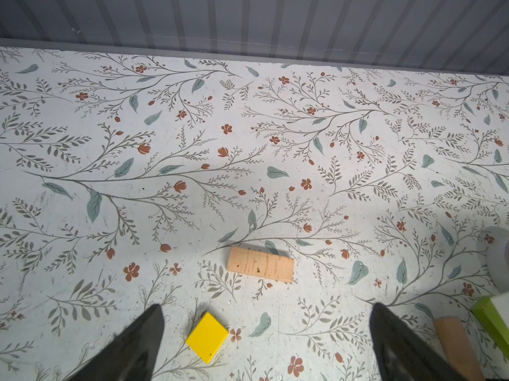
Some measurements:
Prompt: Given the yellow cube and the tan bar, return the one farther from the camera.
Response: the tan bar

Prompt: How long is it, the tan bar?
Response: 3.0 in

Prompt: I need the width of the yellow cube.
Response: 1.2 in

